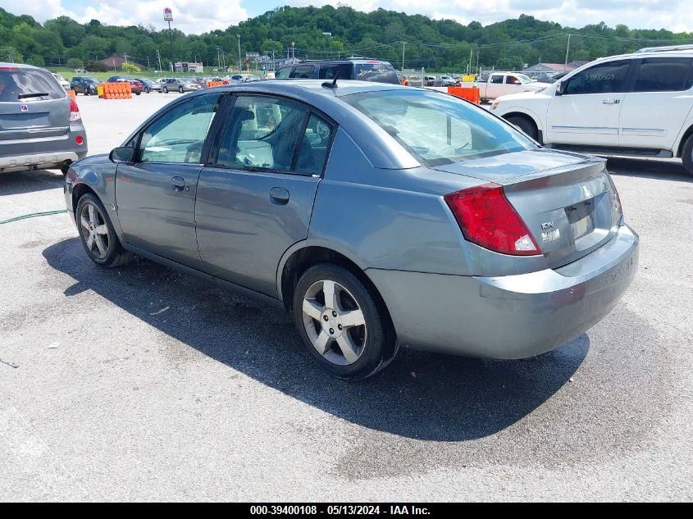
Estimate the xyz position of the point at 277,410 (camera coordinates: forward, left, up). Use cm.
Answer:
(298, 36, -79)

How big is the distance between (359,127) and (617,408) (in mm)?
2009

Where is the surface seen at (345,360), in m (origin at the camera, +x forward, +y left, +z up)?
(3.20, 0.00, -0.57)

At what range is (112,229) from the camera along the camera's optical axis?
15.6 ft

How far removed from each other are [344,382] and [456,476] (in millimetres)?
953

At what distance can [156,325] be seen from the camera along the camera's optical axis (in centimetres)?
401

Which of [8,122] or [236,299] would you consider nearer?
[236,299]

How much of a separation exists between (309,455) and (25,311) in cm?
284

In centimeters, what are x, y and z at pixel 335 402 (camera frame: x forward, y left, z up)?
(304, 6, -77)

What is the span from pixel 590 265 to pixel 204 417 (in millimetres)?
2122

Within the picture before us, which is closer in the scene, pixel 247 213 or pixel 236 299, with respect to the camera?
pixel 247 213

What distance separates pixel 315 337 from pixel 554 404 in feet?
4.47

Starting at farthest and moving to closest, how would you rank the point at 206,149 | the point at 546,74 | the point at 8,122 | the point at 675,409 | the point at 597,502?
the point at 546,74, the point at 8,122, the point at 206,149, the point at 675,409, the point at 597,502

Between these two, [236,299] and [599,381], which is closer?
[599,381]

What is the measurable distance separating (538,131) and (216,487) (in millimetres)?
9797

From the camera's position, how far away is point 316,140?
323cm

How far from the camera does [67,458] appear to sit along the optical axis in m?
2.60

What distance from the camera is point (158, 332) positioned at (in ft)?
12.8

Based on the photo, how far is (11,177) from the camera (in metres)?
9.54

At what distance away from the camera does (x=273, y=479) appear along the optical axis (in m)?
2.46

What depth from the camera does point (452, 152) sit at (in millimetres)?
3168

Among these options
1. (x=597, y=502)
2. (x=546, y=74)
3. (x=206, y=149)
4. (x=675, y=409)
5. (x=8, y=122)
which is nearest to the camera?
(x=597, y=502)

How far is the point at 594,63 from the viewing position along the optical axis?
9680 mm
